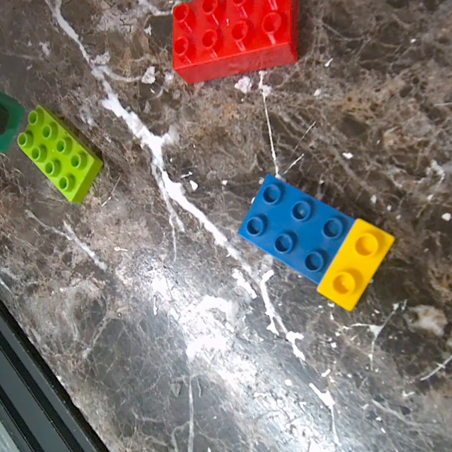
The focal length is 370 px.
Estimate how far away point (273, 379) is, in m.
0.20
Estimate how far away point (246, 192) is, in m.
0.21
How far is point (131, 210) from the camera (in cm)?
23.7
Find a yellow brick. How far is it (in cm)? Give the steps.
Position in the image: (355, 262)
Endpoints: (337, 254), (373, 275)
Size in the image = √((373 − 337)² + (275 − 254)²) = 42 px
True size ≈ 1.6 cm
Distance from the camera = focal length × true size / size in the image = 370 × 1.6 / 42 = 14.1 cm
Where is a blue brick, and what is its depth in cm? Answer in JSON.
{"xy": [293, 227], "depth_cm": 17.7}
